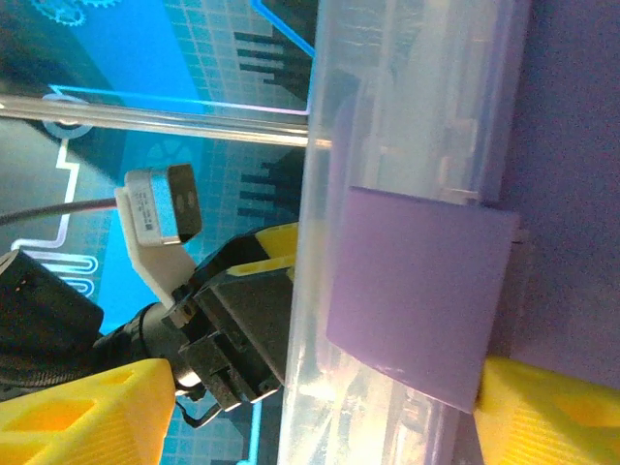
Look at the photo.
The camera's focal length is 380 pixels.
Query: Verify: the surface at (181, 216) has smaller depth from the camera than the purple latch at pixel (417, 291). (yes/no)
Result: No
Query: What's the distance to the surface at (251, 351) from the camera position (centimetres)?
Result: Somewhere near 18 cm.
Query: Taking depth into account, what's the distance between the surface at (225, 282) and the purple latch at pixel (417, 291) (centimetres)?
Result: Close to 11 cm.
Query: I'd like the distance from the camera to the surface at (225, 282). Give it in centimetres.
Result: 17 cm or so.
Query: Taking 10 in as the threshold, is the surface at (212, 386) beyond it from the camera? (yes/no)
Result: No
